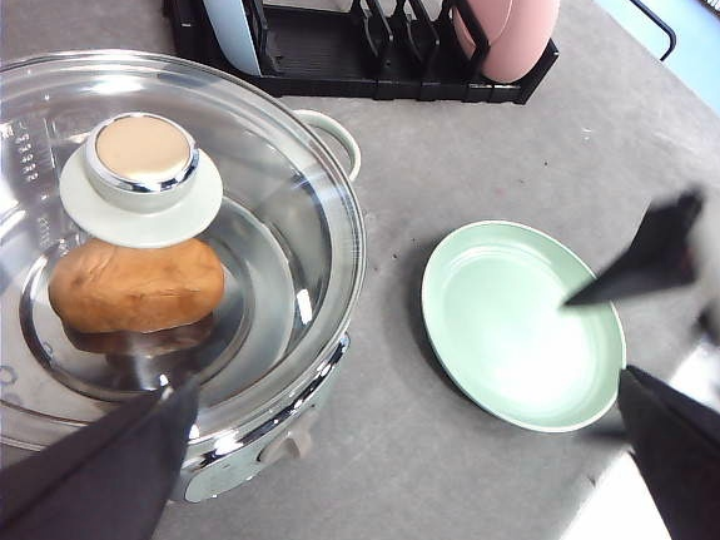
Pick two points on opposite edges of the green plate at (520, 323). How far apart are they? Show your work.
Real size ≈ 20.5 cm
Opposite edges: (457, 229), (587, 425)
Size in pixels = √((587 - 457)² + (425 - 229)²) = 235 px
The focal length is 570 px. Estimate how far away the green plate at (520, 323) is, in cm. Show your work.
Distance = focal length × real size / size in pixels = 570 × 20.5 / 235 = 49.7 cm
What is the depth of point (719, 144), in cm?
83.3
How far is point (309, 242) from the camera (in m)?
0.391
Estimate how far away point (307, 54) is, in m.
0.610
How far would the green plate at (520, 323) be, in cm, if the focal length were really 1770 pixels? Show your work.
Distance = focal length × real size / size in pixels = 1770 × 20.5 / 235 = 154.4 cm
